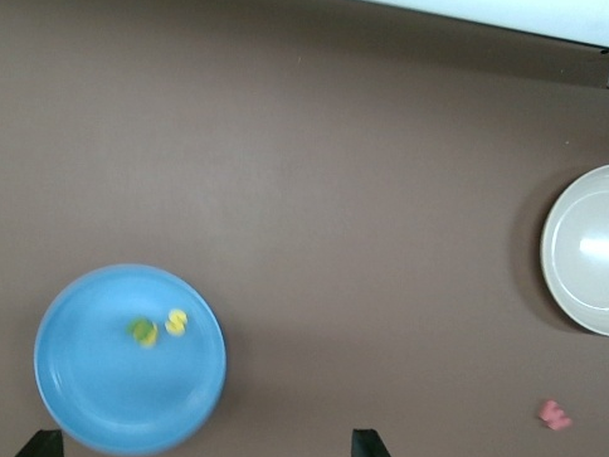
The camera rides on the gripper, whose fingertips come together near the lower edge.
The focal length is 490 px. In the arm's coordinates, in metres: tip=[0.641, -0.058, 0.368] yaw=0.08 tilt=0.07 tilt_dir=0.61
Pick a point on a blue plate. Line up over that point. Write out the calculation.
Blue plate: at (123, 397)
Spot straight below the gripper: (210, 294)
Error right in the picture ≈ -0.096 m
Error up in the picture ≈ -0.108 m
Picture right, in the arm's axes = (cos(yaw), sin(yaw)) = (cos(0.08), sin(0.08)) = (0.997, 0.080)
Picture up, in the arm's axes = (-sin(yaw), cos(yaw)) = (-0.080, 0.997)
Move = error right × picture right + error up × picture up = -0.096 × (0.997, 0.080) + (-0.108) × (-0.080, 0.997) = (-0.087, -0.115) m
New position = tip + move = (0.641, -0.058) + (-0.087, -0.115) = (0.554, -0.173) m
Length of the move = √((-0.087)² + (-0.115)²) = 0.144 m
Lined up before moving (within 0.02 m)? 0.144 ≥ 0.02, so no
